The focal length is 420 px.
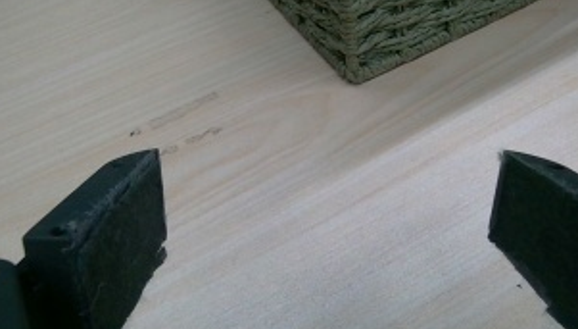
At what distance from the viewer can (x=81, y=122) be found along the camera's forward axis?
9.37 inches

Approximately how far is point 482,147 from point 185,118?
148 mm

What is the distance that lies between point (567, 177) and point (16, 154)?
256mm

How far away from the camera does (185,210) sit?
0.19 metres

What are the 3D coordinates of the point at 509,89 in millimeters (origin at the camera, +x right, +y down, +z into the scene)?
(106, -36, 196)

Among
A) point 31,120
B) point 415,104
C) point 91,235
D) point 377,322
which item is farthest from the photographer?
point 31,120

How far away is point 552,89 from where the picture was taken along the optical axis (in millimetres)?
191

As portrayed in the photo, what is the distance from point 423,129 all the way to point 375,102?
0.03 m

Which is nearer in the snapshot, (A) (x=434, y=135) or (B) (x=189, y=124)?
(A) (x=434, y=135)

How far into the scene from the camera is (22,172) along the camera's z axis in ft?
0.73

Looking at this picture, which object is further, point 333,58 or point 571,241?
point 333,58

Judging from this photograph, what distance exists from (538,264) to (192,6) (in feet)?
0.91

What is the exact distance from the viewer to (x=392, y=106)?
203mm

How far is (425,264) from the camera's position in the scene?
5.97 inches

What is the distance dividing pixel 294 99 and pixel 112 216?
154 mm

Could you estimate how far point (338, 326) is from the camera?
14.4cm

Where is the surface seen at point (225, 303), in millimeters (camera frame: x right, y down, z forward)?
(-23, 51, 157)

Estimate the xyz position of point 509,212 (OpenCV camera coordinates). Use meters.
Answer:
(0.050, 0.011, 0.094)

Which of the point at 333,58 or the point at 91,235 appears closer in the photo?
the point at 91,235

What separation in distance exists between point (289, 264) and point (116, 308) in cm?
9.0

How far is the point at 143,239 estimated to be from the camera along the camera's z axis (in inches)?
3.42

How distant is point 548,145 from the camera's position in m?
0.17

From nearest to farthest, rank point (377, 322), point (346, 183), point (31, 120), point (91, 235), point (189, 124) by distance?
1. point (91, 235)
2. point (377, 322)
3. point (346, 183)
4. point (189, 124)
5. point (31, 120)
